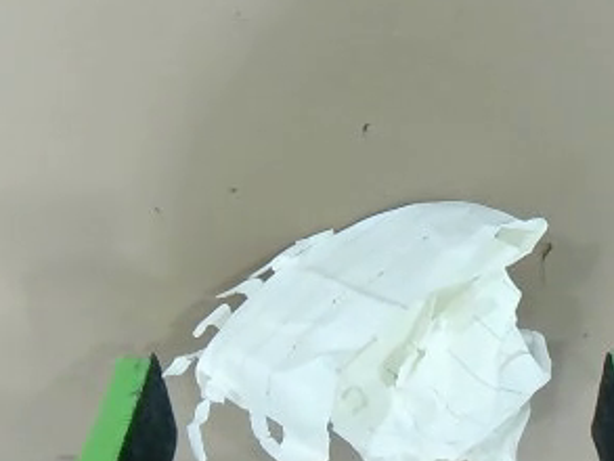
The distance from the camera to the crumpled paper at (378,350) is 11.7 cm.
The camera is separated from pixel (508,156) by 13.2 cm.
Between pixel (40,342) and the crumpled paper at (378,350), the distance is 8.4 cm.
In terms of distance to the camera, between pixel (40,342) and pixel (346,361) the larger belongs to pixel (40,342).
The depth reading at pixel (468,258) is 11.9 cm.
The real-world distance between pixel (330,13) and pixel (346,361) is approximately 5.6 cm.
